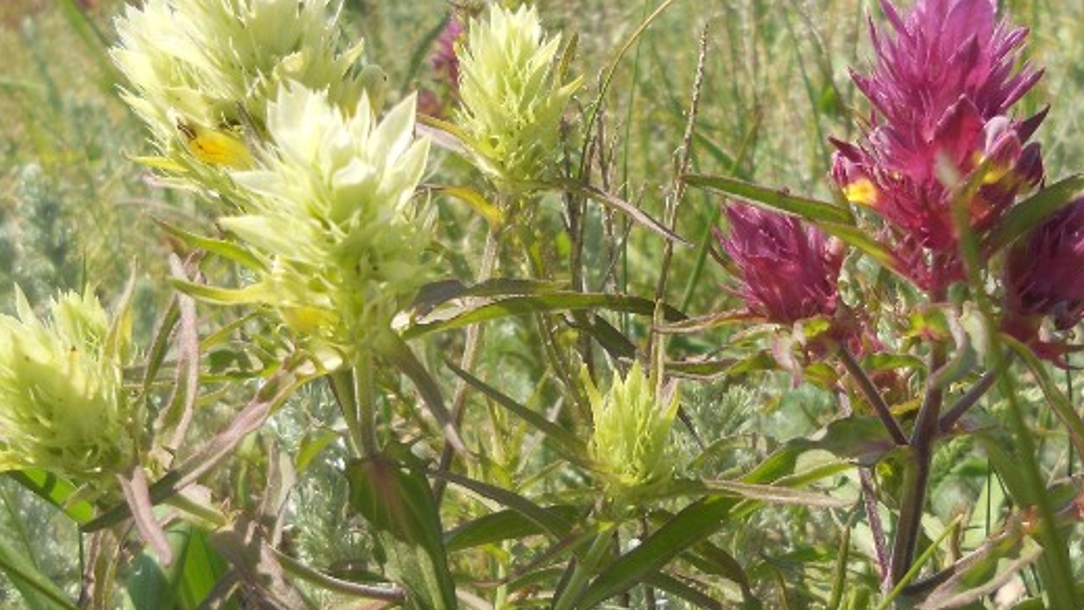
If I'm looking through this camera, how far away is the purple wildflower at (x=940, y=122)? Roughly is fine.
38 centimeters
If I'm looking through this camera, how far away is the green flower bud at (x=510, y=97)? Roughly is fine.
42 centimeters
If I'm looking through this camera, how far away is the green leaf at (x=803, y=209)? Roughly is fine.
38 centimeters
